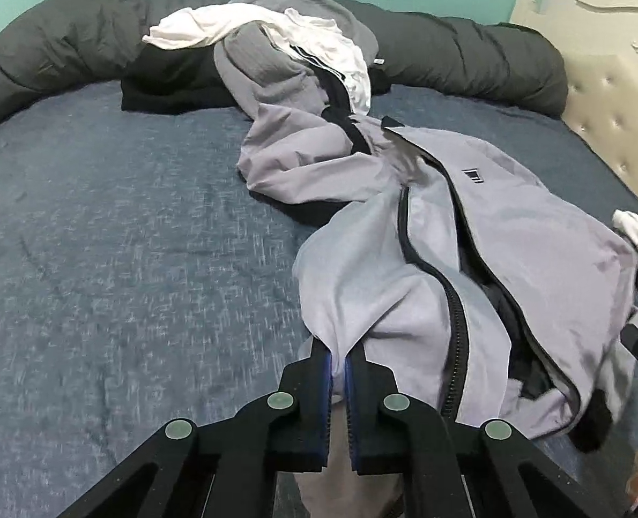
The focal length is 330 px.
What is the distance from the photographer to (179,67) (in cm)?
49.9

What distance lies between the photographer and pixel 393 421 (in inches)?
2.75

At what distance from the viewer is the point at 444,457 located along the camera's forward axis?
0.055 metres

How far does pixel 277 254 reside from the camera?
350mm

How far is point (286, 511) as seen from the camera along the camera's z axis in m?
0.200

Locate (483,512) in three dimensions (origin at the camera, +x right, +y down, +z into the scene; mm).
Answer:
(34, 55, 49)

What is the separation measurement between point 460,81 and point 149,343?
880mm

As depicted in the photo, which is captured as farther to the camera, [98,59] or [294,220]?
[98,59]

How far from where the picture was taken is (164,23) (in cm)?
49.2

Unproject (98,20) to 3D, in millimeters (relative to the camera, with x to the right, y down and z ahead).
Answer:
(-492, -511, 459)

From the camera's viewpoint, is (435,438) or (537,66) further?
(537,66)

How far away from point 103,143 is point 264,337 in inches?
16.29

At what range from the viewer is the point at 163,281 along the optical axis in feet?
1.002

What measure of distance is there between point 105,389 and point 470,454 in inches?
11.11

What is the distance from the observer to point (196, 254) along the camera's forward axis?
0.333 meters

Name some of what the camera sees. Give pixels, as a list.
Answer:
- grey jacket (474, 176)

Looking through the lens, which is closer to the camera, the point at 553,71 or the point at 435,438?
the point at 435,438

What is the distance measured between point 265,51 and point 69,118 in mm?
399
